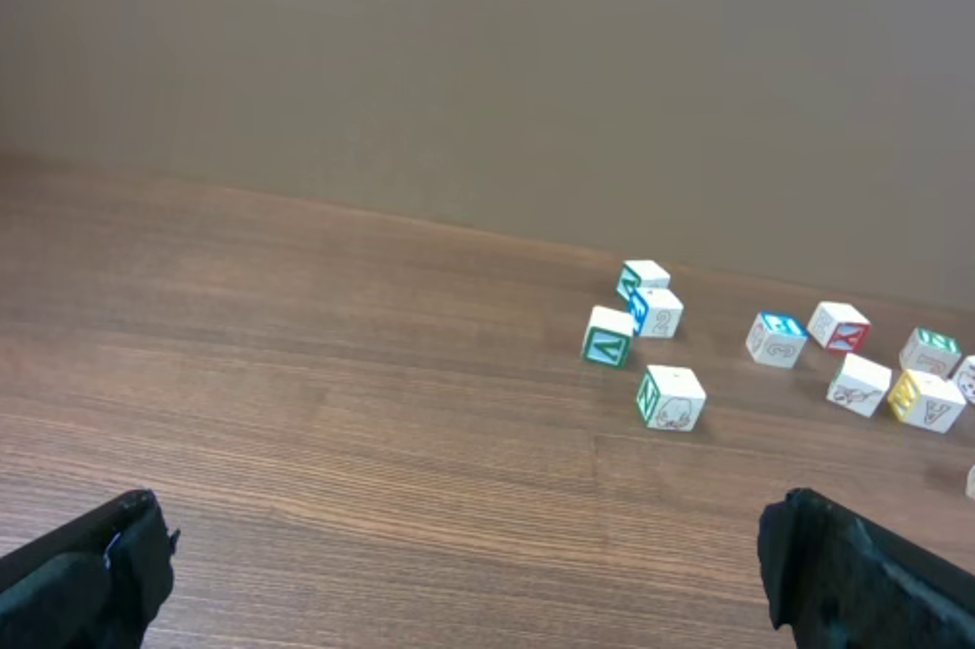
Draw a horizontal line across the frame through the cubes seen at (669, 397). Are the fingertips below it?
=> Yes.
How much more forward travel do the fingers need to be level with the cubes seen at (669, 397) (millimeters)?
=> Something like 247 mm.
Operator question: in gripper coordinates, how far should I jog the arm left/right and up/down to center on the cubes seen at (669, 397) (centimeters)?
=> You'd move 11.7 cm right and 14.8 cm down.
